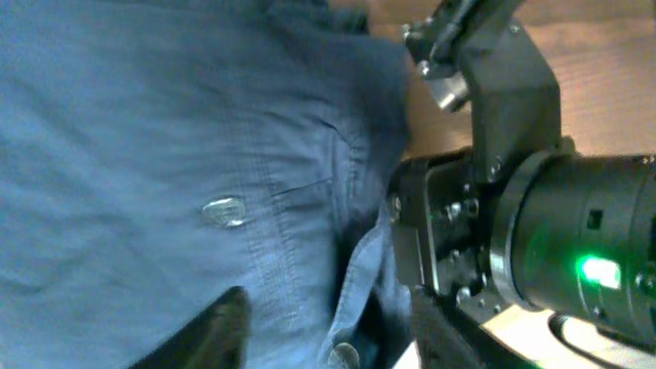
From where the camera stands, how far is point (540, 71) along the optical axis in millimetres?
134

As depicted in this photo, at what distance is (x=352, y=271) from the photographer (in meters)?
0.207

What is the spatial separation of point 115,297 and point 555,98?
9.24 inches

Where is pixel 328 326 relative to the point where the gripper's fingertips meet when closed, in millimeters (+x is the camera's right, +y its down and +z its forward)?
(0, 56, 116)

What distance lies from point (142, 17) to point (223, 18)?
4.1cm

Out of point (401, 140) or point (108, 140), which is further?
point (401, 140)

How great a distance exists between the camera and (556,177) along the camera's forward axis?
10.3 cm

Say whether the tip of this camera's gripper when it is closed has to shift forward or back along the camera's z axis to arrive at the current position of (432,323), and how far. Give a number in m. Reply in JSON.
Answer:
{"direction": "back", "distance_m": 0.017}

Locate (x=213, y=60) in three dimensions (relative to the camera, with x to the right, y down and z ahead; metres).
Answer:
(-0.066, -0.070, 0.188)

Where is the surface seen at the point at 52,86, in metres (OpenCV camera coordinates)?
(-0.136, -0.048, 0.162)

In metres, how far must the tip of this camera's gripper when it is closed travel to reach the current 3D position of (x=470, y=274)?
0.060

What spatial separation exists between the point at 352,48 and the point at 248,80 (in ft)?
0.214

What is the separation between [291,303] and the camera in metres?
0.197

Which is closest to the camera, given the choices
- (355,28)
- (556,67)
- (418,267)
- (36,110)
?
(418,267)

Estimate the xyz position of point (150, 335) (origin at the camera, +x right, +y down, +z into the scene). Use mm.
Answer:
(-101, 85, 185)

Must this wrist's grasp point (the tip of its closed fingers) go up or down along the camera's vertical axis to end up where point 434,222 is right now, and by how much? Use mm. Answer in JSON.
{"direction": "up", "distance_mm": 20}

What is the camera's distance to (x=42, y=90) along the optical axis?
0.526 ft

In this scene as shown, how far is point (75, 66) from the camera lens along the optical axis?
0.536 feet

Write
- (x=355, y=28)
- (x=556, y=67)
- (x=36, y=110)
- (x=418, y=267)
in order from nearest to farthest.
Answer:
(x=418, y=267)
(x=36, y=110)
(x=355, y=28)
(x=556, y=67)

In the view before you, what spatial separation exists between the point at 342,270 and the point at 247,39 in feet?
0.493

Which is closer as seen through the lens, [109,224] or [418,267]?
[418,267]

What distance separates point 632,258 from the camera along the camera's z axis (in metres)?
0.079

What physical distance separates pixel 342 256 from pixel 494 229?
0.113m

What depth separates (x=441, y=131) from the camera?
227mm

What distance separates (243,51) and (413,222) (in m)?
0.139

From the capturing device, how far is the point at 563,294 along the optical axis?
0.095m

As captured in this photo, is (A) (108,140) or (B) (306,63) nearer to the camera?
(A) (108,140)
